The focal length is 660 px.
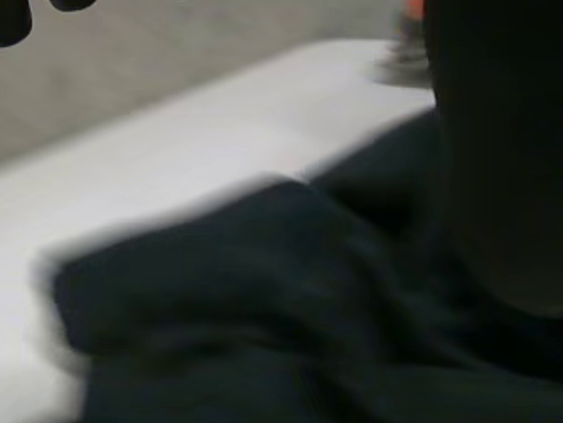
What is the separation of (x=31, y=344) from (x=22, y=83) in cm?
43.5

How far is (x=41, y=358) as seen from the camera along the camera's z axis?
37.2 cm

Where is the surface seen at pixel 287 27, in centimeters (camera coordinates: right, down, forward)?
(0.7, -27.5, 99.8)

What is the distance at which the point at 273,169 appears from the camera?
57.4 cm

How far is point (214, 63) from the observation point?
918 mm

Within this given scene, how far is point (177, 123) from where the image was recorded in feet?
2.50

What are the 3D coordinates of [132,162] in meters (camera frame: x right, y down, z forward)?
(-0.152, -0.050, 0.662)

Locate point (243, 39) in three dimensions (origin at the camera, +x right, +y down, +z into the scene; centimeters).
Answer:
(-5.5, -24.5, 94.3)

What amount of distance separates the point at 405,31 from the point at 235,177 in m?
0.28

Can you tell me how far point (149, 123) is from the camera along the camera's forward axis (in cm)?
78.7

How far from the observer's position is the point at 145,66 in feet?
2.75

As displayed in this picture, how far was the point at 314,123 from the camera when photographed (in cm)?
66.4

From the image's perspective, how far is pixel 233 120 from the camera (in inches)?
28.80

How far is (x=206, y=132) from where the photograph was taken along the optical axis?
0.71 meters
